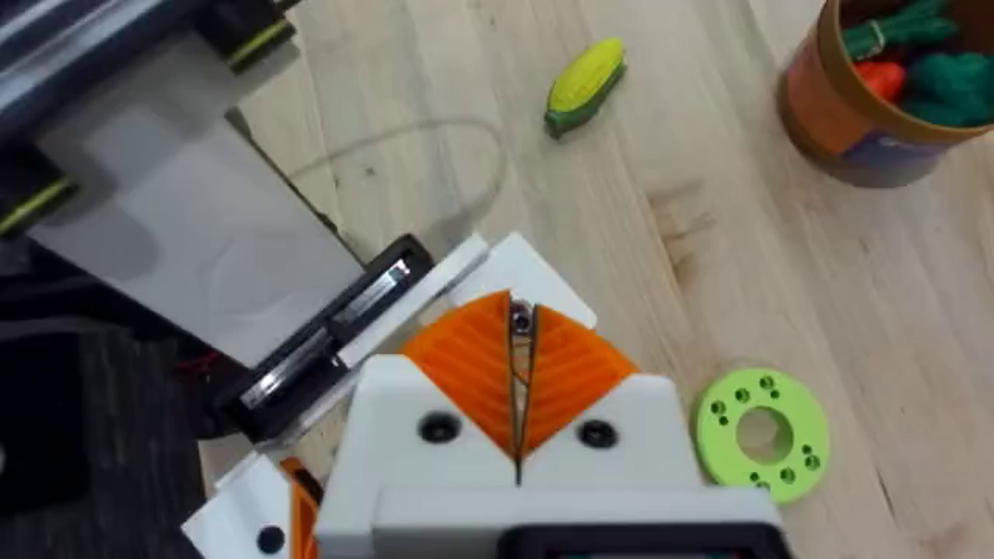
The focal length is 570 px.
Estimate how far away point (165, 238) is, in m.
0.160
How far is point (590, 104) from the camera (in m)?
0.432
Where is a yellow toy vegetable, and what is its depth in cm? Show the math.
Location: (581, 87)
Opposite edges: (550, 134), (616, 39)
Size in the image = √((616 − 550)² + (134 − 39)²) = 116 px
Actual size ≈ 8.8 cm
Depth = focal length × actual size ÷ size in the image = 570 × 8.8 ÷ 116 = 43.2 cm
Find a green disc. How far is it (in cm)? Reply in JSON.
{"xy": [785, 471], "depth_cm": 38.2}
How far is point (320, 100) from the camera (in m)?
0.451
